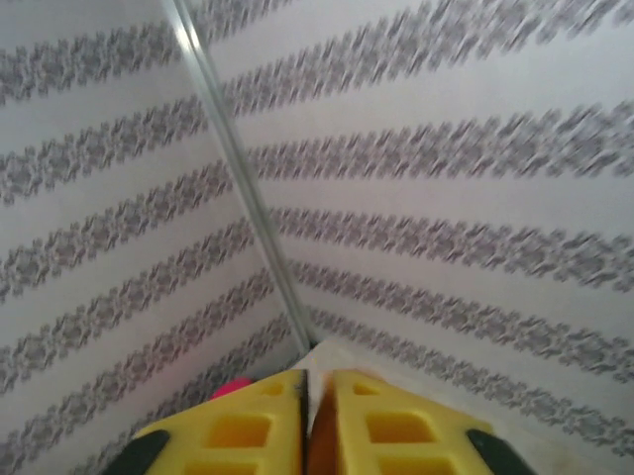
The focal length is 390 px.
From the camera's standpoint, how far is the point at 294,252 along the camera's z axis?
889mm

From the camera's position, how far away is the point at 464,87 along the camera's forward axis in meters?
0.436

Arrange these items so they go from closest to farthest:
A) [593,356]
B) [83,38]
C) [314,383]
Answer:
[593,356] < [83,38] < [314,383]

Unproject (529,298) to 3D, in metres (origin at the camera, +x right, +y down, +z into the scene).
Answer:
(0.278, 0.074, 0.507)

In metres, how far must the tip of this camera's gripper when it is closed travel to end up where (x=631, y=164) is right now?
0.410

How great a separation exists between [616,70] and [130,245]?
2.431ft

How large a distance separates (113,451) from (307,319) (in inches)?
19.51

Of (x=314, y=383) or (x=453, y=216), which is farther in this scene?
(x=314, y=383)

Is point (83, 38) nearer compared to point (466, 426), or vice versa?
point (466, 426)

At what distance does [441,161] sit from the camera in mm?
504

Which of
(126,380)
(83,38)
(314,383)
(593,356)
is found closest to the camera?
(593,356)

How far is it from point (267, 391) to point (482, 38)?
17.23 inches

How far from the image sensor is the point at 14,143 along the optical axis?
594 mm

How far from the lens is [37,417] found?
2.163 ft

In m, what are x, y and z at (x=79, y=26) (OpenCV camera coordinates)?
(-0.389, -0.353, 0.631)

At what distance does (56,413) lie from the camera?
0.678m

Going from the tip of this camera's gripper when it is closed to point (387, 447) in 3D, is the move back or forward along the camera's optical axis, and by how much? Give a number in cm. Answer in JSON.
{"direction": "back", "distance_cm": 3.4}

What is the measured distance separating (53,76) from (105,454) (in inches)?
26.96

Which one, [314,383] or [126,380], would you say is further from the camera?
[314,383]

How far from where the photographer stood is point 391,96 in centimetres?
50.9

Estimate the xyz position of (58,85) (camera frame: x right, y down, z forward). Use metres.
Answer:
(-0.416, -0.252, 0.621)

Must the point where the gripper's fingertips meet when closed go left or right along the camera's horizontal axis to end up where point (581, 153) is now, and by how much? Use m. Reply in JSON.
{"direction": "right", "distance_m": 0.263}

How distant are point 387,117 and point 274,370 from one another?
70.6cm

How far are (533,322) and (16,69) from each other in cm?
83.5

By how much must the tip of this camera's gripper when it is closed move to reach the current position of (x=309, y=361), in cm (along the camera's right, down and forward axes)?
(-1.9, 25.3, 84.2)

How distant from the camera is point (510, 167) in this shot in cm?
44.2

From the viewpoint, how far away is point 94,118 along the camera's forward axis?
0.661 m
